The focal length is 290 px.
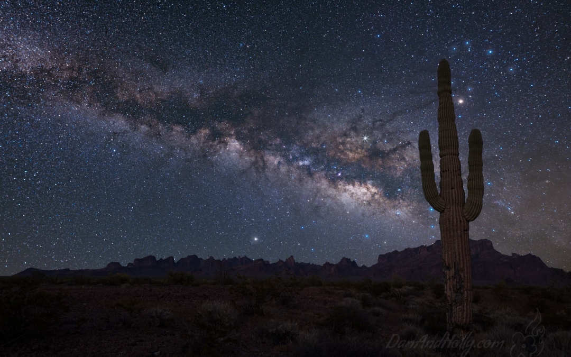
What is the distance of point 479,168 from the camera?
10.2 meters

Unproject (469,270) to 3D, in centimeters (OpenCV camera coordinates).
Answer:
(559, 280, 891)

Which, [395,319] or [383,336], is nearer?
[383,336]

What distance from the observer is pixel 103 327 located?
9.26m

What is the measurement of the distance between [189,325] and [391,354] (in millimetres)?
6785

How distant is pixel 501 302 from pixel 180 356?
22031mm

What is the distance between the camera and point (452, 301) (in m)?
8.73

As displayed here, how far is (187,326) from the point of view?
31.3ft

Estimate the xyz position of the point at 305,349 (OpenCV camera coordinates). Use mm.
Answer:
(461, 3971, 6809)

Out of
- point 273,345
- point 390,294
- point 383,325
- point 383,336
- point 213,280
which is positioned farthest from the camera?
point 213,280

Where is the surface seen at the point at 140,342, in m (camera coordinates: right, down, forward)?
(-3.98, 4.51, 8.05)

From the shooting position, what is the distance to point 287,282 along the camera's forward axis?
664 inches

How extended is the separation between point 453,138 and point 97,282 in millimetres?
27986

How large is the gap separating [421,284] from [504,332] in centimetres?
2213

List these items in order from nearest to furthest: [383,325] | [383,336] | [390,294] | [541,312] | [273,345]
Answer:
[273,345], [383,336], [383,325], [541,312], [390,294]

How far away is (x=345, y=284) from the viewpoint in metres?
27.8

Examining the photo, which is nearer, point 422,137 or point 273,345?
point 273,345

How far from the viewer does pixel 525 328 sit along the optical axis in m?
10.3

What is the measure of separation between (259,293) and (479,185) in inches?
389

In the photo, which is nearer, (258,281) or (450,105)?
(450,105)

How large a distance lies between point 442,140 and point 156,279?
2947 centimetres

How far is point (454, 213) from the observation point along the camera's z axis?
9266 millimetres

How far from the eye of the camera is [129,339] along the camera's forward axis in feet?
27.1
